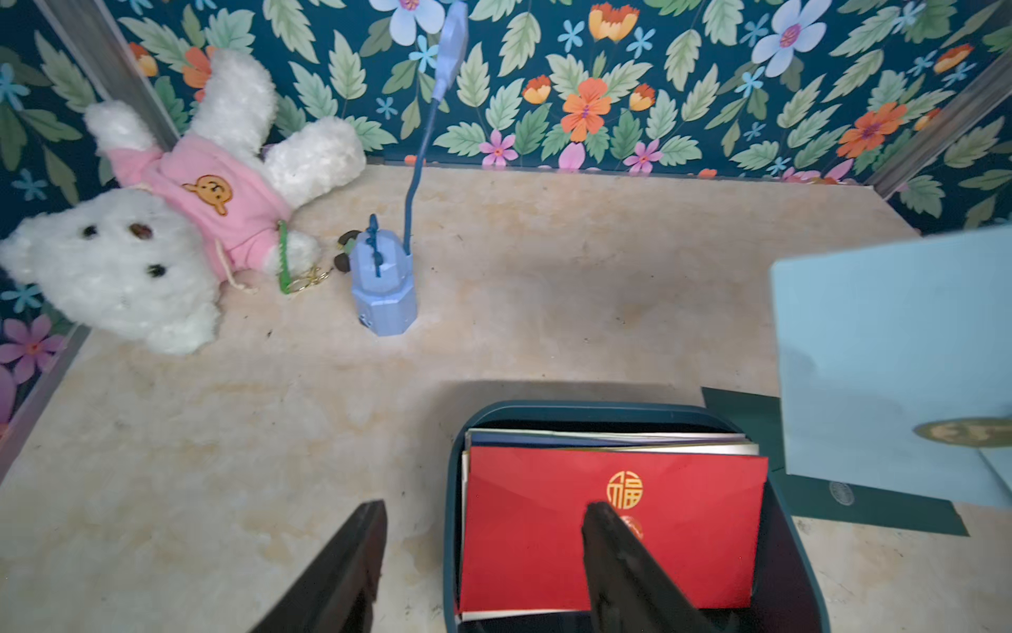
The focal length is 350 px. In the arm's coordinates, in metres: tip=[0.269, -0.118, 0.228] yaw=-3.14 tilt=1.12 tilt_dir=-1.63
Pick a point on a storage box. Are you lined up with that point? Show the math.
Storage box: at (788, 607)
Spot straight below the gripper: (461, 566)
Offset right in the image: about 0.201 m
Offset up in the image: about -0.020 m
Image right, in the arm's axes = (cos(yaw), sin(yaw)) = (cos(-3.14), sin(-3.14)) = (-1.000, -0.002)
Image up, in the arm's axes = (-sin(yaw), cos(yaw)) = (0.002, -1.000)
Move = offset right * image right + offset up * image up = 0.201 * (-1.000, -0.002) + (-0.020) * (0.002, -1.000) = (-0.201, 0.020) m
Goal = tip + move = (0.269, -0.118) + (-0.201, 0.020) = (0.068, -0.098) m
Length of the move = sqrt((-0.201)^2 + 0.020^2) = 0.202 m
Lined up (within 0.02 m)? 0.202 >= 0.02, so no
